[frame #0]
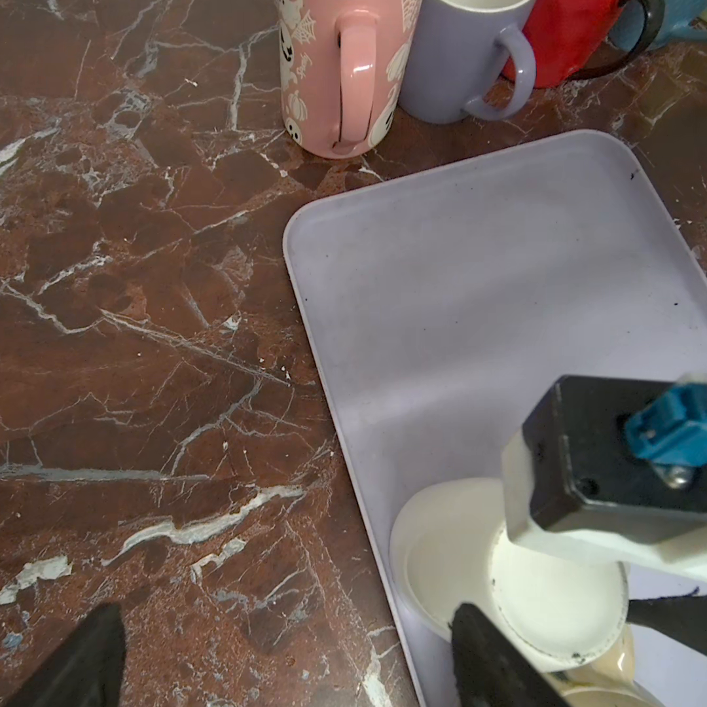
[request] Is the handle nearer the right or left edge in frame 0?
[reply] right
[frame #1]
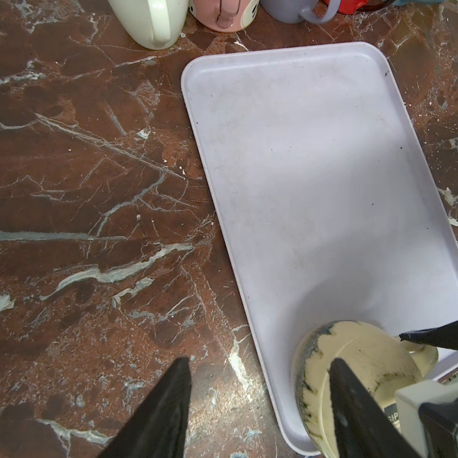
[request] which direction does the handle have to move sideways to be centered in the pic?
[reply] left
